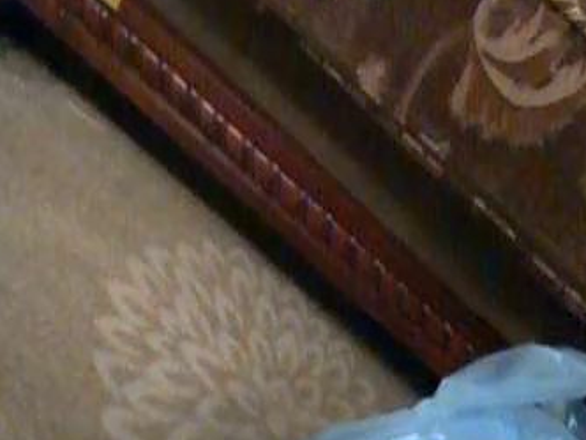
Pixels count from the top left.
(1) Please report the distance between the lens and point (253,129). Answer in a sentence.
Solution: The camera sees point (253,129) at a depth of 704 mm.
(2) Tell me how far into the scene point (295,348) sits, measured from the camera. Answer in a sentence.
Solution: From the viewpoint of this photo, point (295,348) is 757 mm away.
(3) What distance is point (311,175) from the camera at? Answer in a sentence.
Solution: The camera is separated from point (311,175) by 721 mm.
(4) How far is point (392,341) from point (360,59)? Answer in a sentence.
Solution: Point (392,341) and point (360,59) are 448 mm apart.
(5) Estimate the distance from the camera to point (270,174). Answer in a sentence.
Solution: The estimated depth of point (270,174) from the camera is 716 mm.
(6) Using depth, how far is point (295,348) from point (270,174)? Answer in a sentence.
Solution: From point (295,348) to point (270,174) it is 178 mm.
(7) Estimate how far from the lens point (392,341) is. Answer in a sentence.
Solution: The distance from the camera to point (392,341) comes out to 929 mm.
